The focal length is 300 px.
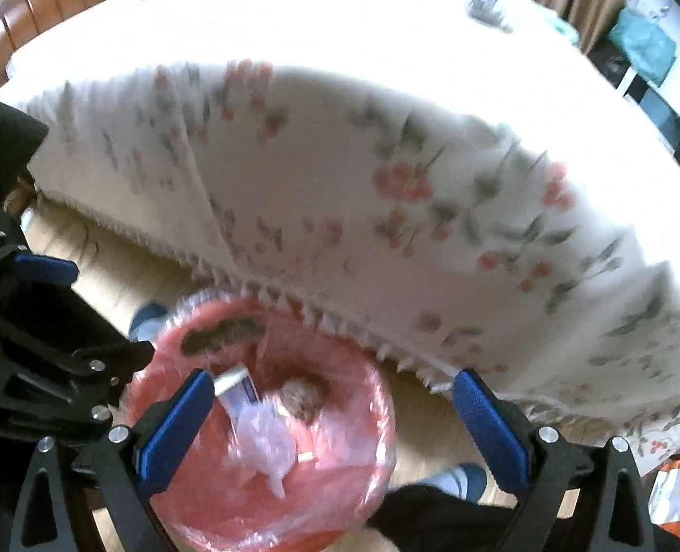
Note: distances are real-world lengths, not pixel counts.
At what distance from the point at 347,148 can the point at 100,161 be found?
287 millimetres

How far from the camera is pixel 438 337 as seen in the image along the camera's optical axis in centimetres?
20.5

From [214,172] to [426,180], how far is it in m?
0.135

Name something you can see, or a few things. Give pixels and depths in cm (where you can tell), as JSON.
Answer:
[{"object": "crumpled clear plastic wrapper", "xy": [265, 440]}, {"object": "brownish crumpled wad", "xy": [303, 396], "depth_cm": 46.7}]

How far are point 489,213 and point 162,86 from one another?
197 mm

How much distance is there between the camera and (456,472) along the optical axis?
1.466 feet

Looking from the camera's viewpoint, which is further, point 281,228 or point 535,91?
point 281,228

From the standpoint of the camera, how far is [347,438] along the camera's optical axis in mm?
363

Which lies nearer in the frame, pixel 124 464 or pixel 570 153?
pixel 124 464

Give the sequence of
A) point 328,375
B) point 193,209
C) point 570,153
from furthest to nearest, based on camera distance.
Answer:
point 328,375, point 193,209, point 570,153

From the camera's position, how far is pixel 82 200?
0.369m

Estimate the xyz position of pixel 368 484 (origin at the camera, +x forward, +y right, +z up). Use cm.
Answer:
(24.5, 3.0, -20.8)

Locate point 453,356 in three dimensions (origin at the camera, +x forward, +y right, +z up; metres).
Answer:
(0.211, 0.087, -0.060)

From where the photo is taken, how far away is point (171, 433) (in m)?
0.069

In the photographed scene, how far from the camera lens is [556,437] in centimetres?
5.8

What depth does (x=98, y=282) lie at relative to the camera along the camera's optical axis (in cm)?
62.0

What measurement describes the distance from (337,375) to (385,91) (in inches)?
13.34

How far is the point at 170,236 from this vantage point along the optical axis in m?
0.290
